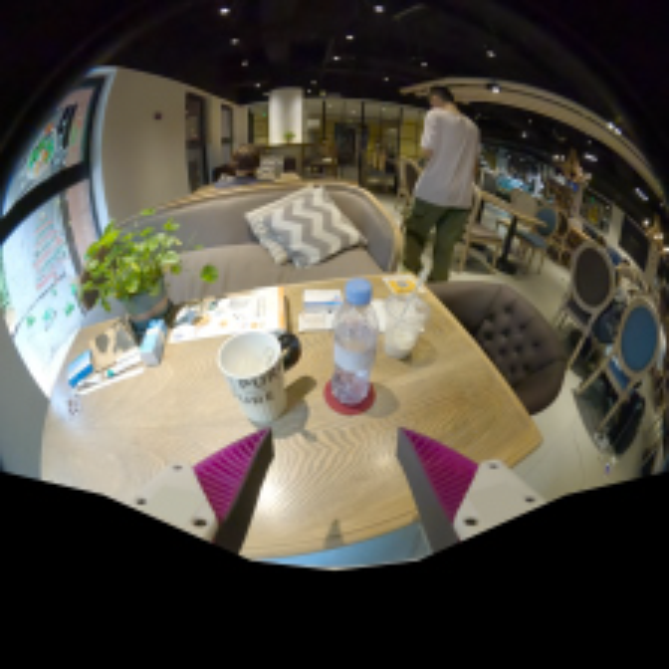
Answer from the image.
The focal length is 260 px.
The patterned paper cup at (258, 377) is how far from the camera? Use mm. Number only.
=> 316
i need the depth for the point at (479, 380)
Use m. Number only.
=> 0.477
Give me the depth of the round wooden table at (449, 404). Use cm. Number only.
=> 43.7
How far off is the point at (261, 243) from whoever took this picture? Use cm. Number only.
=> 134.2
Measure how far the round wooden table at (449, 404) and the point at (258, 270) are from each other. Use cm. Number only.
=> 107.6
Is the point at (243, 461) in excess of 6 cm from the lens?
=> yes
